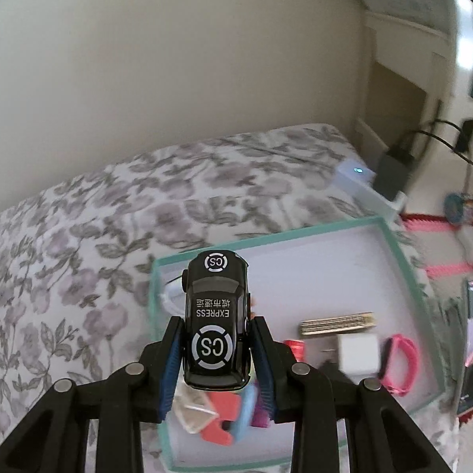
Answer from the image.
If the photo is rotated 180 degrees, on which side of the black toy car @ column 215, row 320 does the ribbed brown bar @ column 336, row 322 appear, left or right? left
Of the two sideways gaps around the white cube @ column 356, row 354, is the gap to the left border the larger one? yes
Mirror this picture across its horizontal midline: is the teal-rimmed box @ column 401, row 259 now right or left of centre? right
